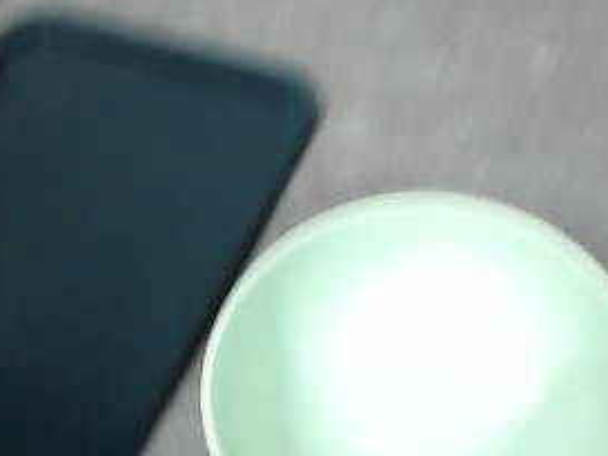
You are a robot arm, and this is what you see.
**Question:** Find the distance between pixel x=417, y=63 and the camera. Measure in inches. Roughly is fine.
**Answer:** 18 inches.

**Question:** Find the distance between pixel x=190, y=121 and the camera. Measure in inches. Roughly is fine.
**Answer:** 17 inches.

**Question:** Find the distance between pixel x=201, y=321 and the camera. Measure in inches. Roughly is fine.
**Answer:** 15 inches.

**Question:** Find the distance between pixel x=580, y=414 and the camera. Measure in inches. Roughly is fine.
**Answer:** 13 inches.

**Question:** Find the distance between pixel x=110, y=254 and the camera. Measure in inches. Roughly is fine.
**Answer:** 16 inches.

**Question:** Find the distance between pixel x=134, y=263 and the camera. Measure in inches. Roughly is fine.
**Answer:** 16 inches.

